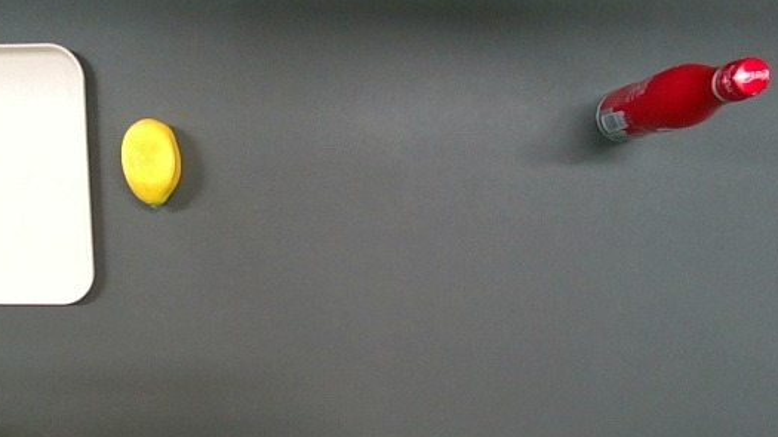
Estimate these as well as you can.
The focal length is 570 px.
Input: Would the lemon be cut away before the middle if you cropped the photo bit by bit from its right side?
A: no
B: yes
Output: A: no
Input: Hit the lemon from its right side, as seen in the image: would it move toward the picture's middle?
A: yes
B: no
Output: B: no
